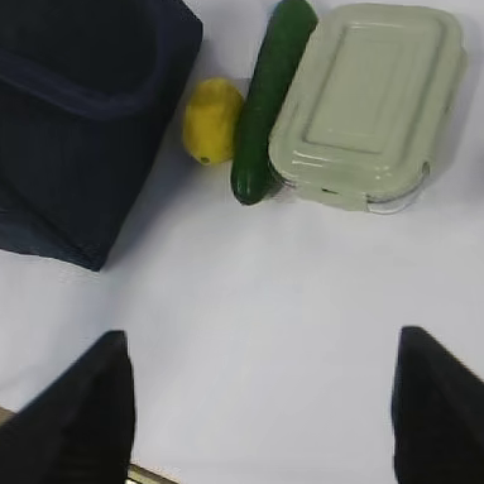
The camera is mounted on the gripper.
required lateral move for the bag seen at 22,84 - Left
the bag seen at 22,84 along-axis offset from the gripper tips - 241 millimetres
